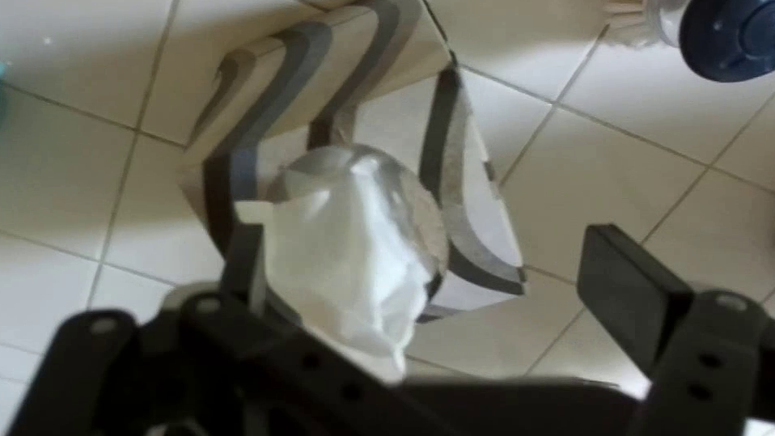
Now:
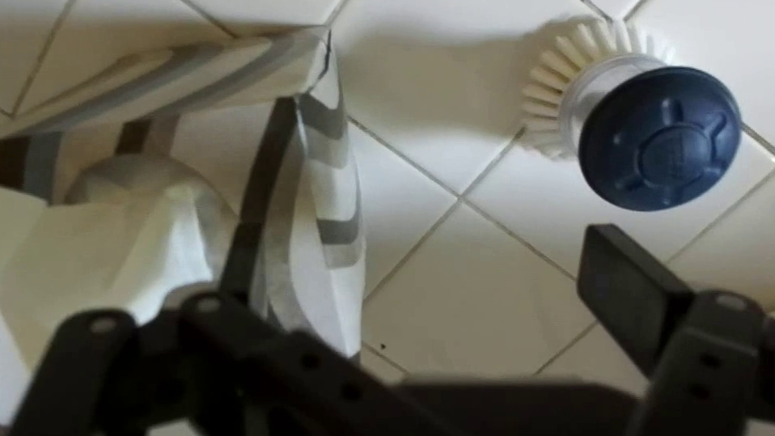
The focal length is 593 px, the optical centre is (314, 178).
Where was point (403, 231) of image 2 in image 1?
[507, 146]
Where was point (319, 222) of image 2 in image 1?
[485, 165]
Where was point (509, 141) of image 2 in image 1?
[594, 42]
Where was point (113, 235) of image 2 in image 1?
[332, 217]
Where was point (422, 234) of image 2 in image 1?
[526, 144]
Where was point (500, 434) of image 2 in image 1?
on the gripper
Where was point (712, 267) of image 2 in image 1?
out of view
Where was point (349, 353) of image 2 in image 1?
[522, 264]
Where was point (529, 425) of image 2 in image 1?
on the gripper
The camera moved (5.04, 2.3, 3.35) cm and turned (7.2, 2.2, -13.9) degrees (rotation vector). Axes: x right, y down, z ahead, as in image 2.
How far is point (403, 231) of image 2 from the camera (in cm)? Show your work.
Match in image 1: (507, 146)
Lens distortion: small
Corrected for the turn = (507, 146) rotated by (-7.2, -2.2, 13.9) degrees = (476, 264)
Shift in x = 476 - 403 = 73 px
Pixels from centre = 476 - 314 = 162 px
Depth = (focal length × move right - pixels from centre × move ahead) / shift = (593 × 5.04 - 162 × 3.35) / 73 = (2988.72 - 542.7) / 73 = 2446.02 / 73 = 33.5 cm
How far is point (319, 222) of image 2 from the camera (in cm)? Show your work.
Match in image 1: (485, 165)
Lens distortion: small
Corrected for the turn = (485, 165) rotated by (-7.2, -2.2, 13.9) degrees = (451, 278)
Shift in x = 451 - 319 = 132 px
Pixels from centre = 451 - 314 = 137 px
Depth = (focal length × move right - pixels from centre × move ahead) / shift = (593 × 5.04 - 137 × 3.35) / 132 = (2988.72 - 458.95) / 132 = 2529.77 / 132 = 19.2 cm
